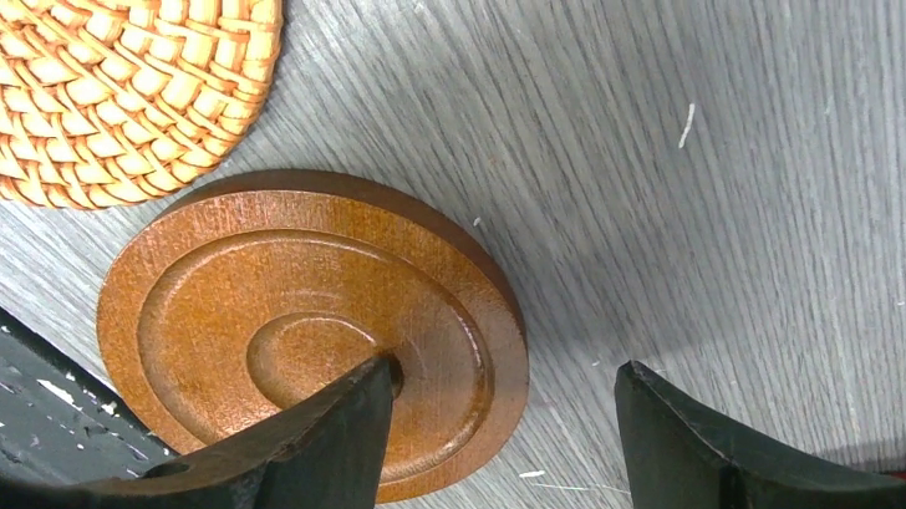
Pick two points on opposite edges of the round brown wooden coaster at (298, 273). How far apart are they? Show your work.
Real size ≈ 10.4 cm
Edge pixels: (107, 275), (527, 379)
Apparent size = √((527 - 107)² + (379 - 275)²) = 433 px
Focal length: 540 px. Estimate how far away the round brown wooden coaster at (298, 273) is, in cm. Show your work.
Distance from the camera = focal length × real size / apparent size = 540 × 10.4 / 433 = 13.0 cm
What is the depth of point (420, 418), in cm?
15.4
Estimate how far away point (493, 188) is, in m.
0.124
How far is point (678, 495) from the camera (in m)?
0.093
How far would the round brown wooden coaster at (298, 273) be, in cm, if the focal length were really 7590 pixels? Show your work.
Distance from the camera = focal length × real size / apparent size = 7590 × 10.4 / 433 = 182.3 cm
